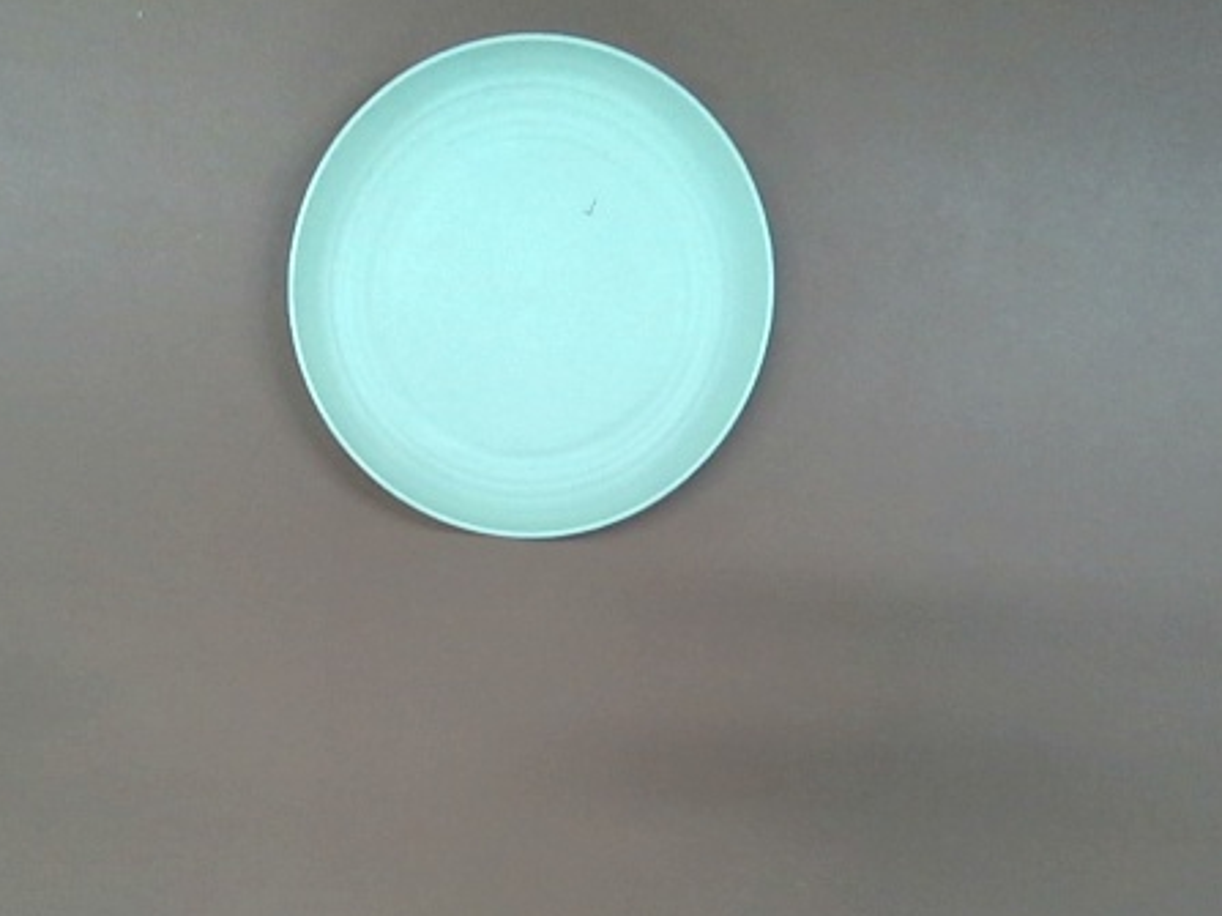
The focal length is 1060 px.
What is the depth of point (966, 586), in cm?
55.3
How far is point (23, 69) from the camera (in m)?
0.486
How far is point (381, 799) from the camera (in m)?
0.579
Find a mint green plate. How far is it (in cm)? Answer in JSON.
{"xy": [531, 269], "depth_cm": 50.5}
